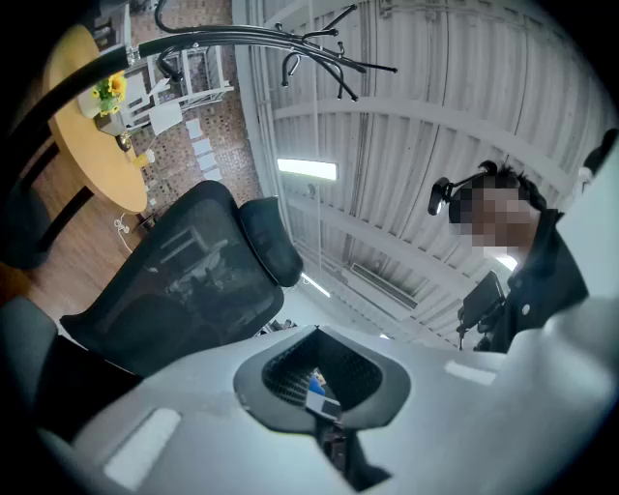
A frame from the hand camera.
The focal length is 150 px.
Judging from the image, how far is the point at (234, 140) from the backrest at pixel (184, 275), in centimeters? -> 262.0 cm
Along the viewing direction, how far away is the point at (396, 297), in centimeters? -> 205.1 cm
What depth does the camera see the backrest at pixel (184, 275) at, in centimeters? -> 27.5 cm
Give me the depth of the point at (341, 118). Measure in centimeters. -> 141.0 cm
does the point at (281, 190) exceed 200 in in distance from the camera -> no
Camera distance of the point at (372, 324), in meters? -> 3.212 m
